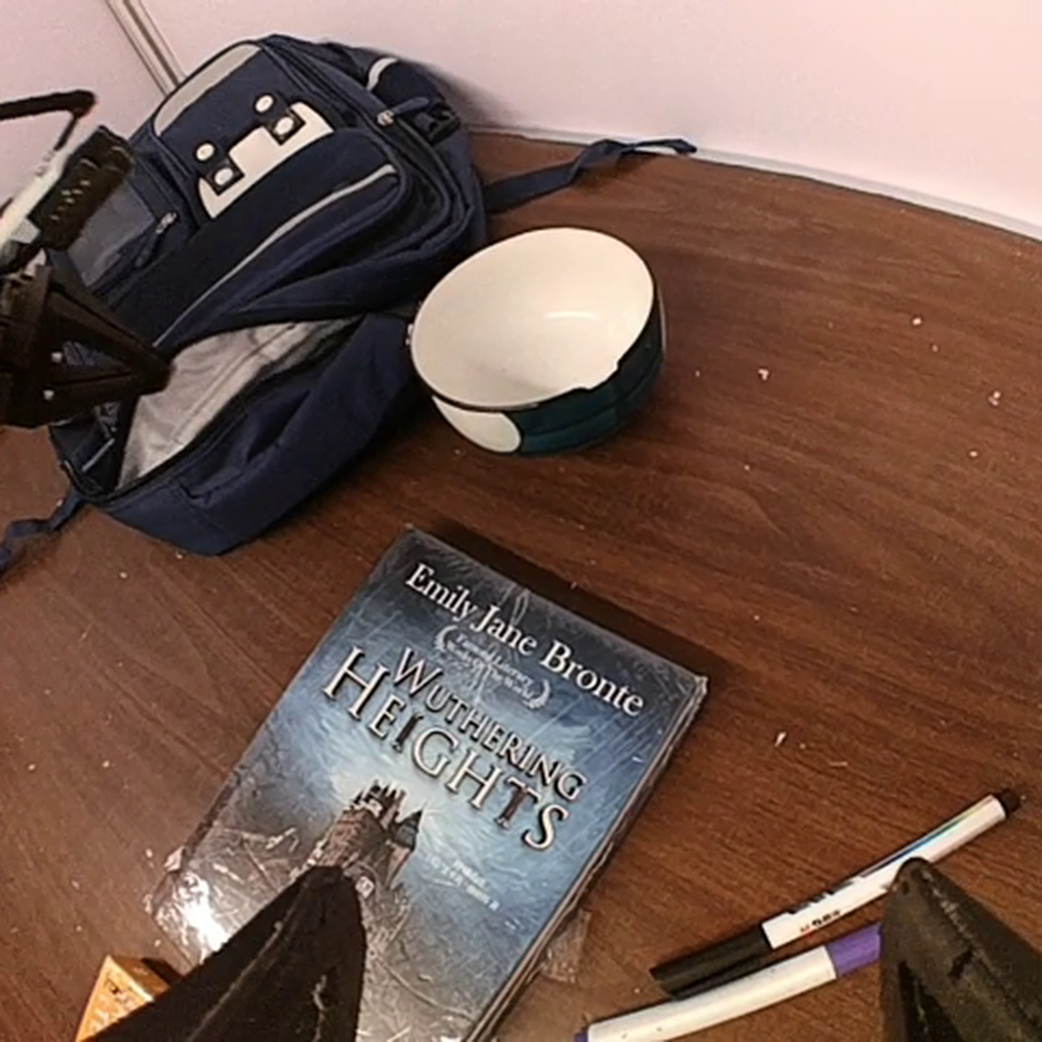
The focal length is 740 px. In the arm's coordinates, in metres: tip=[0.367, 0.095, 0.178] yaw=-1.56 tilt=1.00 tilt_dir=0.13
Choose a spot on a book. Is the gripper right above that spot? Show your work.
Book: at (467, 747)
Going straight down, the gripper lands at: (708, 926)
Gap right in the picture ~ -0.082 m
Gap up in the picture ~ 0.067 m
Picture right, in the arm's axes = (cos(yaw), sin(yaw)) = (cos(-1.56), sin(-1.56)) = (0.011, -1.000)
Picture up, in the arm's axes = (-sin(yaw), cos(yaw)) = (1.000, 0.011)
Move = gap right * picture right + gap up * picture up = -0.082 * (0.011, -1.000) + 0.067 * (1.000, 0.011) = (0.066, 0.083) m
Goal = tip + move = (0.367, 0.095) + (0.066, 0.083) = (0.433, 0.178) m
Length of the move = sqrt(0.066**2 + 0.083**2) = 0.106 m
Lined up (within 0.02 m)? 0.106 >= 0.02, so no
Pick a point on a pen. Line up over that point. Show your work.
Pen: at (717, 964)
Going straight down, the gripper lands at: (708, 926)
Gap right in the picture ~ 0.004 m
Gap up in the picture ~ -0.014 m
Picture right, in the arm's axes = (cos(yaw), sin(yaw)) = (cos(-1.56), sin(-1.56)) = (0.011, -1.000)
Picture up, in the arm's axes = (-sin(yaw), cos(yaw)) = (1.000, 0.011)
Move = gap right * picture right + gap up * picture up = 0.004 * (0.011, -1.000) + (-0.014) * (1.000, 0.011) = (-0.014, -0.004) m
Goal = tip + move = (0.367, 0.095) + (-0.014, -0.004) = (0.353, 0.091) m
Length of the move = sqrt((-0.014)**2 + (-0.004)**2) = 0.015 m
Lined up before the move (within 0.02 m)? 0.015 < 0.02, so yes
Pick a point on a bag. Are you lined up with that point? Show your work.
Bag: at (302, 194)
Going straight down, the gripper lands at: (708, 926)
Gap right in the picture ~ -0.208 m
Gap up in the picture ~ 0.389 m
Picture right, in the arm's axes = (cos(yaw), sin(yaw)) = (cos(-1.56), sin(-1.56)) = (0.011, -1.000)
Picture up, in the arm's axes = (-sin(yaw), cos(yaw)) = (1.000, 0.011)
Move = gap right * picture right + gap up * picture up = -0.208 * (0.011, -1.000) + 0.389 * (1.000, 0.011) = (0.387, 0.212) m
Goal = tip + move = (0.367, 0.095) + (0.387, 0.212) = (0.754, 0.307) m
Length of the move = sqrt(0.387**2 + 0.212**2) = 0.441 m
Lined up (within 0.02 m)? 0.441 >= 0.02, so no
